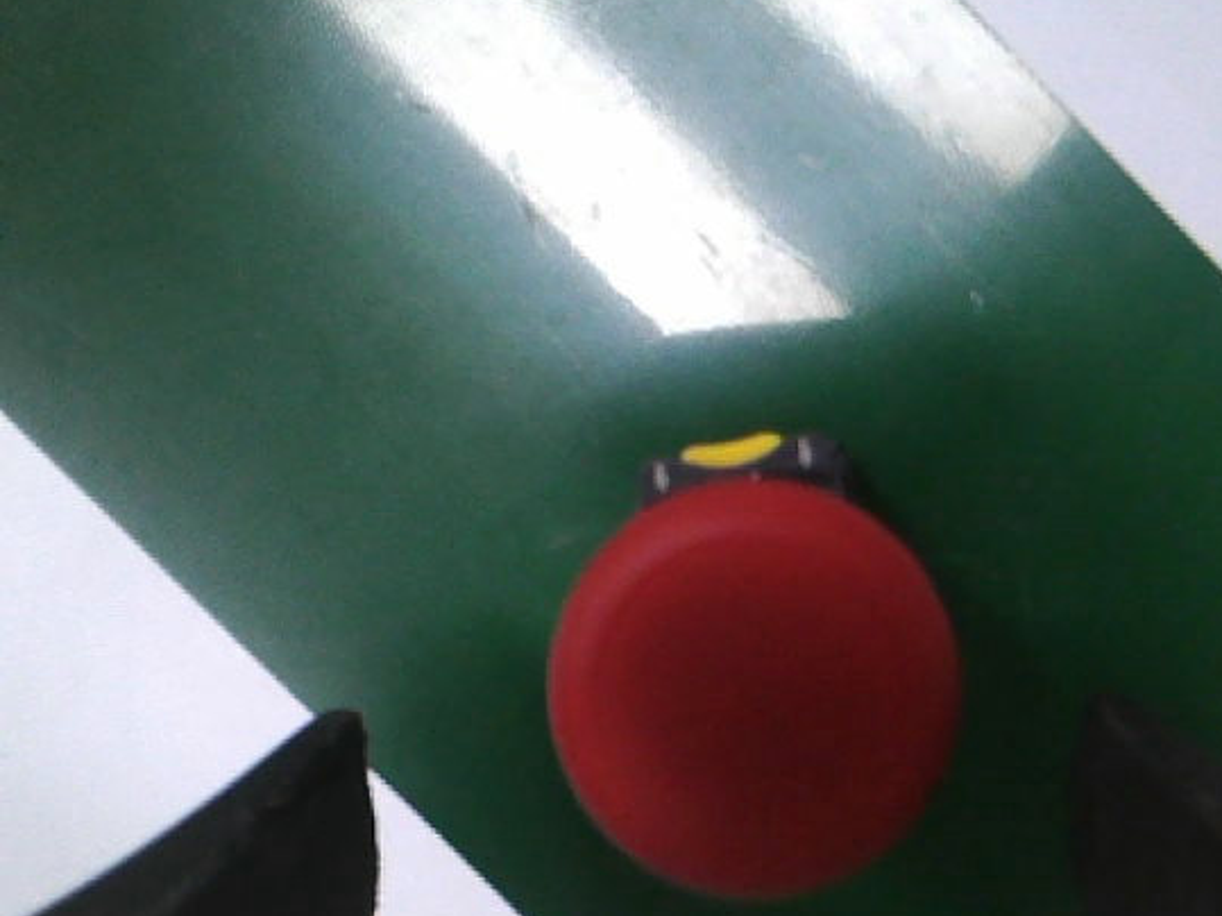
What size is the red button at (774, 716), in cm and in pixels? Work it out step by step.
Actual span ~ 4.3 cm
Edge pixels: (631, 517), (876, 857)
Span in pixels = sqrt((876 - 631)**2 + (857 - 517)**2) = 419 px
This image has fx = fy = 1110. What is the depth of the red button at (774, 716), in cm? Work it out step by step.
Depth = focal length * actual span / span in pixels = 1110 * 4.3 / 419 = 11.4 cm
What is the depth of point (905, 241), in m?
0.171
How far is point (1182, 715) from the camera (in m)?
0.175
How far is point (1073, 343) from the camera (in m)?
0.171
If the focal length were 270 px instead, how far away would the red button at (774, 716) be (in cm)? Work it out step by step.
Depth = focal length * actual span / span in pixels = 270 * 4.3 / 419 = 2.8 cm
